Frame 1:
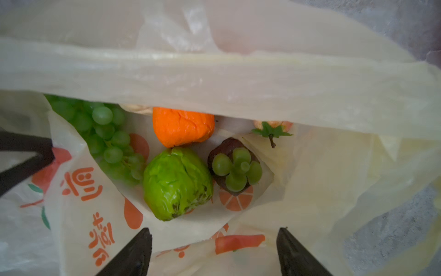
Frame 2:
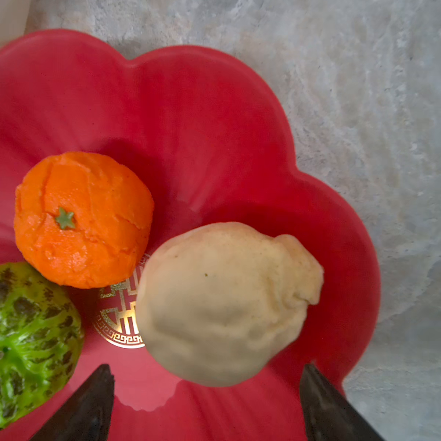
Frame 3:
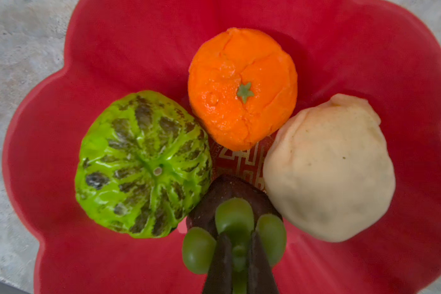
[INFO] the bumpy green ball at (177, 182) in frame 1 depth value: 0.14 metres.
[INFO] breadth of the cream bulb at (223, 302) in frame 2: 0.07 metres.
